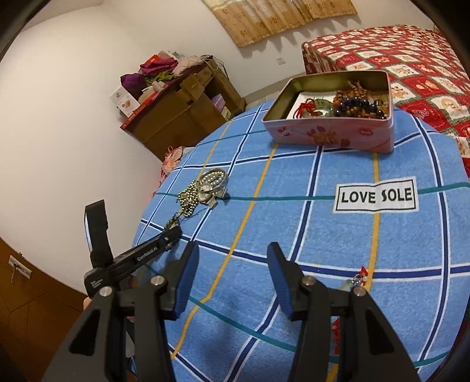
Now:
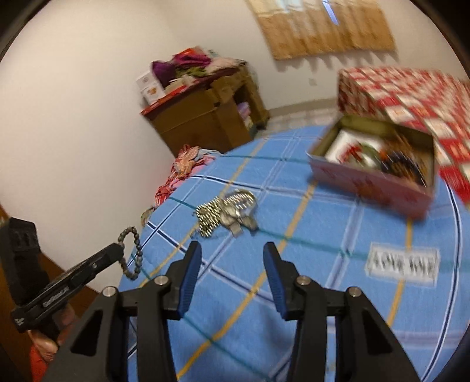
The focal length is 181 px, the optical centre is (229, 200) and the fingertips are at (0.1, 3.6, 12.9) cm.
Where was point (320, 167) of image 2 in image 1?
[276, 130]
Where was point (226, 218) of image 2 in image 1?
[203, 195]
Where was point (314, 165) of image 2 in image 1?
[271, 130]
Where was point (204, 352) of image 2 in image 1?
[195, 317]
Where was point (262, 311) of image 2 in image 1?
[240, 267]
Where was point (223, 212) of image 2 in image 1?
[199, 191]
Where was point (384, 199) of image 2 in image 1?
[341, 141]
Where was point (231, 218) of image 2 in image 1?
[207, 194]
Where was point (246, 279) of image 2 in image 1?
[224, 243]
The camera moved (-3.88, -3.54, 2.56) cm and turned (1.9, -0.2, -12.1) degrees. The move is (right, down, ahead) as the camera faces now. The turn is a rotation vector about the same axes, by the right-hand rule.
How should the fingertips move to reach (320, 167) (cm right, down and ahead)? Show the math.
Same point in image 1: (276, 130)
Lens distortion: too large to triangulate
Estimated depth: about 23.3 cm
Right of the camera: about 13.0 cm
Down from the camera: about -4.8 cm
From the fingertips = (right, down, depth) - fingertips = (13.0, -4.8, 23.3) - (0.1, 3.6, 12.9) = (12.9, -8.4, 10.4) cm
Between the fingers? no
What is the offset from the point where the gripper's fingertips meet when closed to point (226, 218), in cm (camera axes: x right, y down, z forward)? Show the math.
Same point in image 1: (203, 195)
Lens distortion: small
Without the rotation = (203, 195) rotated by (-1.9, 0.2, 12.1) degrees = (205, 196)
Parallax in y = 196 - 218 = -22 px
Pixels from centre = 196 - 200 = -4 px
Depth = (focal length * move down - pixels from centre * move ahead) / parallax = (181 * (-3.54) - (-4) * 2.56) / (-22) = (-640.74 - (-10.24)) / (-22) = -630.5 / (-22) = 28.7 cm
Right of the camera = (x - centre x) * depth / focal length = (226 - 229) * 28.7 / 181 = -0.5 cm
Down from the camera = (y - centre y) * depth / focal length = (218 - 200) * 28.7 / 181 = 2.9 cm
From the fingertips = (right, down, depth) - fingertips = (-0.5, 2.9, 28.7) - (0.1, 3.6, 12.9) = (-0.6, -0.7, 15.8) cm
Between the fingers? no
